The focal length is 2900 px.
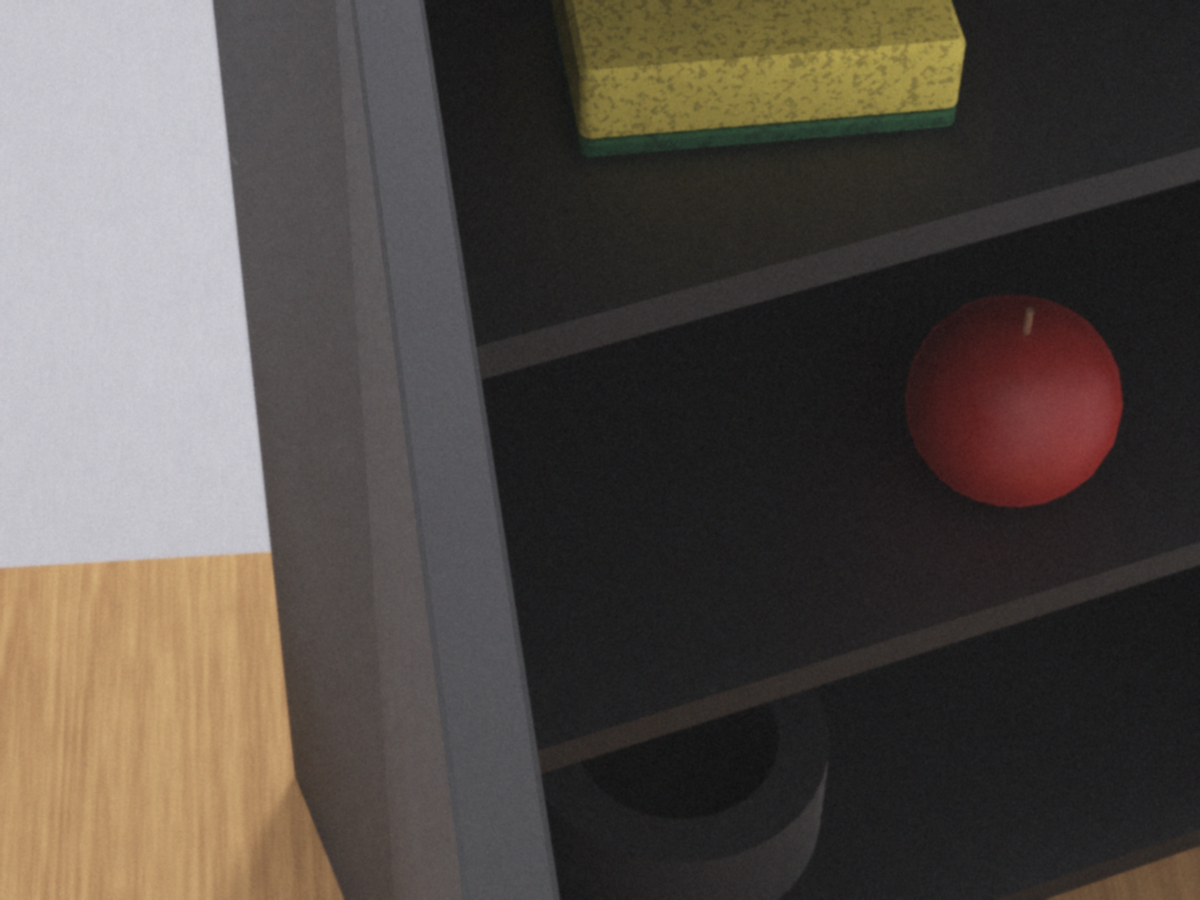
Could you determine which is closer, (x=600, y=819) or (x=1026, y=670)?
(x=600, y=819)

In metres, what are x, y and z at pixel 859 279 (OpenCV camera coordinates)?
(0.093, -0.061, 1.039)

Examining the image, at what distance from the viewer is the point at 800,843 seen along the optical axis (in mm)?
1074

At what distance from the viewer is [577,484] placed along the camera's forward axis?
97.3 cm

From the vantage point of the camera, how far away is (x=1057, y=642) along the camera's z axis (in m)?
1.171

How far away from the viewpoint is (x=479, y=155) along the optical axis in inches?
31.60

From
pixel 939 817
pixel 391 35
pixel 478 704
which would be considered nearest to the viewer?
pixel 478 704

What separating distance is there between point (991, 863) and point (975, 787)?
3.5 cm

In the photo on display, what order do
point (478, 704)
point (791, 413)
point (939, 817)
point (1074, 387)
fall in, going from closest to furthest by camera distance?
point (478, 704), point (1074, 387), point (791, 413), point (939, 817)

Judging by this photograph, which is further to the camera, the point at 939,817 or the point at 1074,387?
the point at 939,817

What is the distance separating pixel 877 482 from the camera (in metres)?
0.976

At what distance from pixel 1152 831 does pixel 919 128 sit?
1.314ft

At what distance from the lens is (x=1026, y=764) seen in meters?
1.131

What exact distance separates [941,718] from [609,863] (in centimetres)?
16.7

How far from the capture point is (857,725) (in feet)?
3.745

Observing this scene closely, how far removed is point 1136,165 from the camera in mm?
805

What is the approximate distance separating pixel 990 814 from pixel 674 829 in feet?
0.456

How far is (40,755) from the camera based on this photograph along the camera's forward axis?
114.1 centimetres

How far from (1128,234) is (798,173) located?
29.2cm

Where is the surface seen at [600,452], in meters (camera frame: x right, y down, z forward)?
(0.000, 0.001, 0.982)

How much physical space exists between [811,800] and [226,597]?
10.87 inches

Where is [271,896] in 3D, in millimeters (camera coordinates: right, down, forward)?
(-125, 169, 1100)

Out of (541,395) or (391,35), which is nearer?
(391,35)
